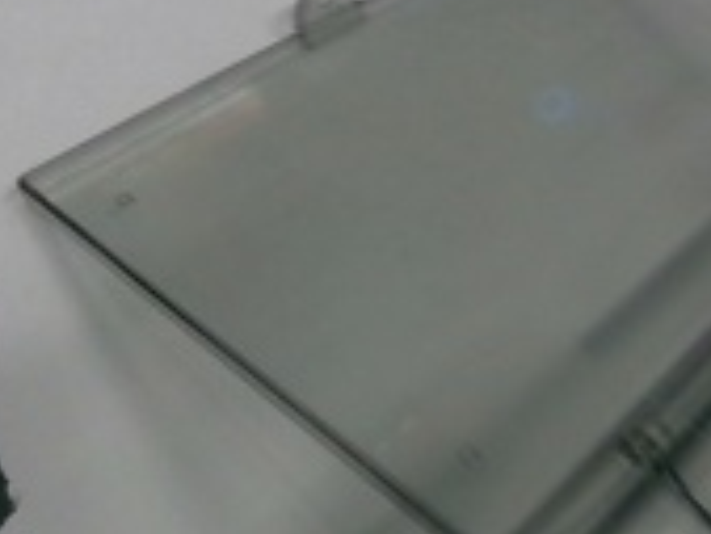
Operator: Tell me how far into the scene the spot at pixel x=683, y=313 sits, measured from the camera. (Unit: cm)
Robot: About 21.0 cm
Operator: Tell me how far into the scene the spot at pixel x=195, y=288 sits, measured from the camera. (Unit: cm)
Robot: About 18.7 cm
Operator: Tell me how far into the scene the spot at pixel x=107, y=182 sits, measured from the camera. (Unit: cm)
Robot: About 19.7 cm
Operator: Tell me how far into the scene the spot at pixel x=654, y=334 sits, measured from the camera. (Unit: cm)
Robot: About 20.5 cm
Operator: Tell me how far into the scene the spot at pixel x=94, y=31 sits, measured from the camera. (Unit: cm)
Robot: About 22.1 cm
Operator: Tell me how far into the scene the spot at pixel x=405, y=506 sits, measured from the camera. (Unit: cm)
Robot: About 17.1 cm
